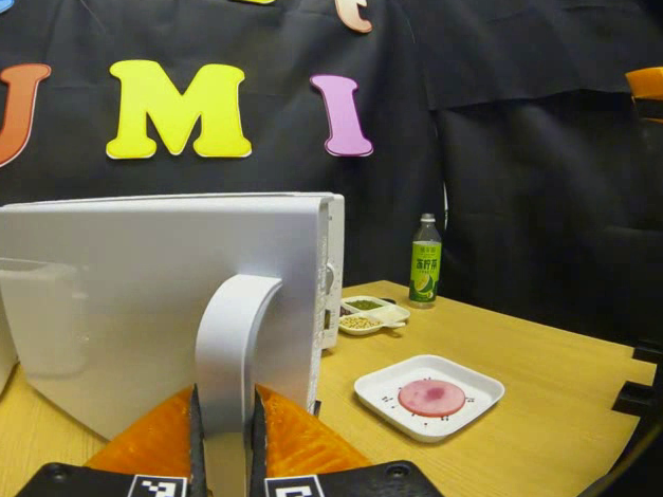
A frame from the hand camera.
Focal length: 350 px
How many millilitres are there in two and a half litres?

There are 2,500 millilitres in two and a half litres.

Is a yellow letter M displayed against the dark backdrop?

Yes, a yellow letter M is displayed against the dark backdrop.

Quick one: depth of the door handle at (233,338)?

101 mm

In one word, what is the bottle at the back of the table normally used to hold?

Beverages

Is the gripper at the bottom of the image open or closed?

The gripper is closed around a silver handle.

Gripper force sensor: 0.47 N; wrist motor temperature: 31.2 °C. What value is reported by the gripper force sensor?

The gripper force sensor reports 0.47 N.

